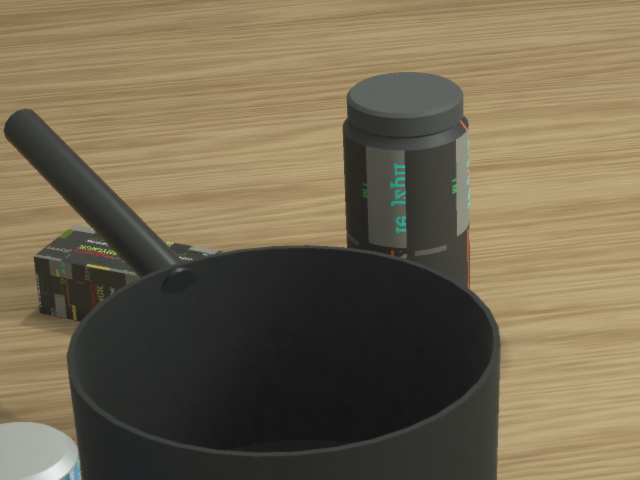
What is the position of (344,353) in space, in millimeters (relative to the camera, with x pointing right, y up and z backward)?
(13, -58, -1074)

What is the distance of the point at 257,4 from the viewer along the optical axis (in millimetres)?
1723

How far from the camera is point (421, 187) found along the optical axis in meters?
1.16

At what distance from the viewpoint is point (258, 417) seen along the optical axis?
1.09m

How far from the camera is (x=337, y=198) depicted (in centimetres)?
137.7

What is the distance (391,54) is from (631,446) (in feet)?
1.93

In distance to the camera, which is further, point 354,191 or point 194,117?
point 194,117

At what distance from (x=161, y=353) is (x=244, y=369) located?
0.166 ft

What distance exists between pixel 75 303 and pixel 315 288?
0.22 m

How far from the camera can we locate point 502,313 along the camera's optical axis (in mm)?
1225

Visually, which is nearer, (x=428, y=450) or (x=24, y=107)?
(x=428, y=450)

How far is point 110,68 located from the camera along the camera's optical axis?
5.267 feet

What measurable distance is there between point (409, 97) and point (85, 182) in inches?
7.50

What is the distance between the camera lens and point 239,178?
141.2 centimetres

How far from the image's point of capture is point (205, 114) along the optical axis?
1.51 meters

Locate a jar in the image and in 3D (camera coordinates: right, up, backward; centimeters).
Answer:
[409,170], at (4.9, 3.8, -115.1)

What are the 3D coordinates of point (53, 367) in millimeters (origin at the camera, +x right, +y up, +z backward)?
(-151, -72, -1188)

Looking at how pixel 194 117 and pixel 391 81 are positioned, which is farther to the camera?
pixel 194 117
